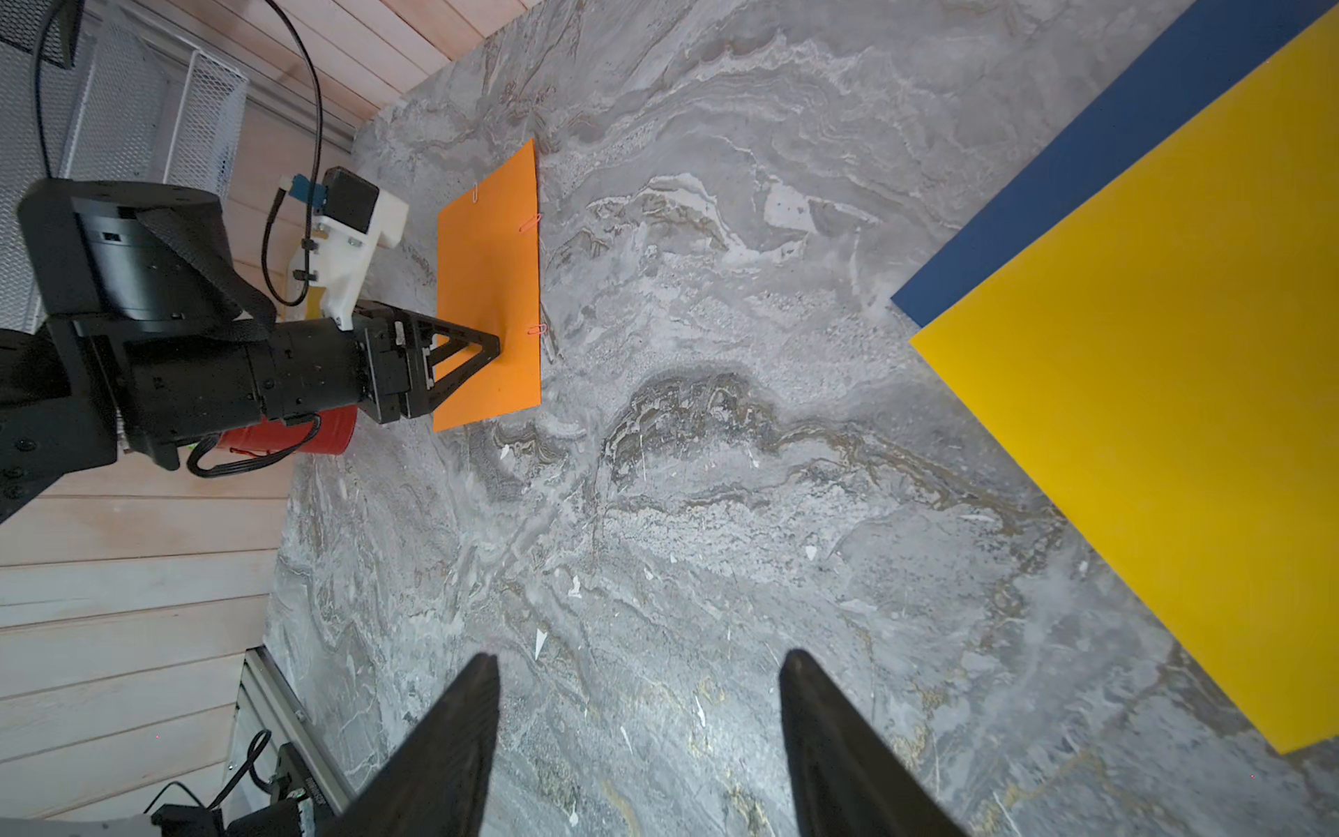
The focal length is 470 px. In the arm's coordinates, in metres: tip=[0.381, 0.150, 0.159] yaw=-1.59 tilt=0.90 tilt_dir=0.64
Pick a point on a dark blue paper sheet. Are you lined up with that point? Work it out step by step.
Dark blue paper sheet: at (1086, 159)
Spot straight below the gripper: (848, 591)
Offset right in the image ≈ 0.100 m
Offset up in the image ≈ 0.154 m
Image right, in the arm's axes = (cos(yaw), sin(yaw)) = (cos(-1.59), sin(-1.59)) = (-0.019, -1.000)
Image up, in the arm's axes = (-sin(yaw), cos(yaw)) = (1.000, -0.019)
Move = offset right × image right + offset up × image up = 0.100 × (-0.019, -1.000) + 0.154 × (1.000, -0.019) = (0.152, -0.103) m
Goal = tip + move = (0.381, 0.150) + (0.152, -0.103) = (0.533, 0.047) m
Length of the move = √(0.152² + (-0.103)²) = 0.184 m
Lined up (within 0.02 m)? 0.184 ≥ 0.02, so no
